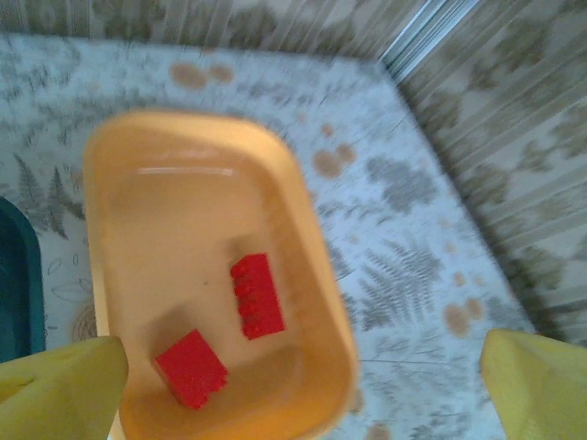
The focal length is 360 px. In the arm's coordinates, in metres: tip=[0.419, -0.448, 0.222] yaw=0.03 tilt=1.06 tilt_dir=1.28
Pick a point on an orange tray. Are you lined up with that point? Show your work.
Orange tray: at (190, 192)
Where the gripper would land if lowered vertically: (164, 398)
Error right in the image ≈ -0.007 m (measured in the arm's xy plane; from this camera angle, the point appears right of the landing spot)
Error up in the image ≈ 0.164 m
Image right, in the arm's axes = (cos(yaw), sin(yaw)) = (cos(0.03), sin(0.03)) = (1.000, 0.030)
Image up, in the arm's axes = (-sin(yaw), cos(yaw)) = (-0.030, 1.000)
Move = error right × image right + error up × image up = -0.007 × (1.000, 0.030) + 0.164 × (-0.030, 1.000) = (-0.012, 0.164) m
New position = tip + move = (0.419, -0.448) + (-0.012, 0.164) = (0.407, -0.284) m
Distance to move = √((-0.012)² + 0.164²) = 0.164 m
Lined up (within 0.02 m)? 0.164 ≥ 0.02, so no
